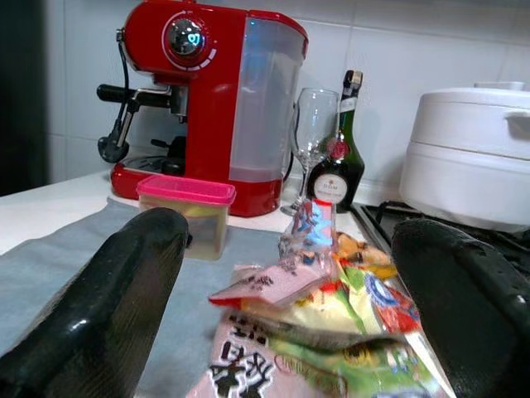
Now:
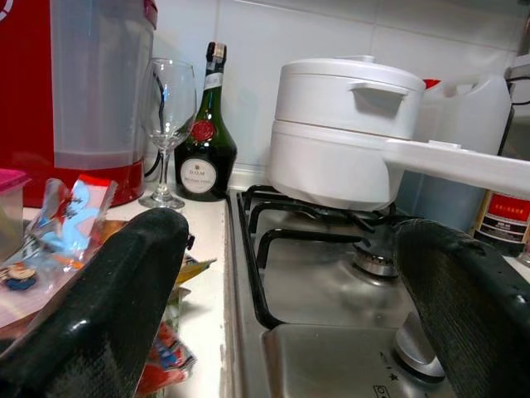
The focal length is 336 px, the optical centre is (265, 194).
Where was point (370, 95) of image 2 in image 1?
[527, 122]
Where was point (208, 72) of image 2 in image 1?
[344, 97]
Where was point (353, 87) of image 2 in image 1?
[509, 115]
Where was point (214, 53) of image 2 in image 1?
[352, 80]
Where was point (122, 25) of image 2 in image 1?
[287, 61]
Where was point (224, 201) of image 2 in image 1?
[350, 214]
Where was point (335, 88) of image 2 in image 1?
[489, 116]
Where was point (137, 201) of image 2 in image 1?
[279, 210]
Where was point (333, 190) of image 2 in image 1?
[478, 212]
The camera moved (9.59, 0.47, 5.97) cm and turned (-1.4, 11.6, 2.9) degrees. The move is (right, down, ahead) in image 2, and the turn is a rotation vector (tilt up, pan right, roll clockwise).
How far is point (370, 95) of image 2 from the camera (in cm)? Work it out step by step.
Same point in image 1: (527, 122)
Lens distortion: small
Corrected for the turn = (527, 122) rotated by (1.4, -11.6, -2.9) degrees = (429, 112)
Disparity in x = 429 - 370 = 59 px
Pixels from centre = 429 - 265 = 164 px
Depth = (focal length * move right - pixels from centre * move ahead) / disparity = (336 * 9.59 - 164 * 5.97) / 59 = (3222.24 - 979.08) / 59 = 2243.16 / 59 = 38.0 cm
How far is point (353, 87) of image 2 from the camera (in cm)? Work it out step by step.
Same point in image 1: (509, 115)
Lens distortion: small
Corrected for the turn = (509, 115) rotated by (1.4, -11.6, -2.9) degrees = (415, 106)
Disparity in x = 415 - 353 = 62 px
Pixels from centre = 415 - 265 = 150 px
Depth = (focal length * move right - pixels from centre * move ahead) / disparity = (336 * 9.59 - 150 * 5.97) / 62 = (3222.24 - 895.5) / 62 = 2326.74 / 62 = 37.5 cm
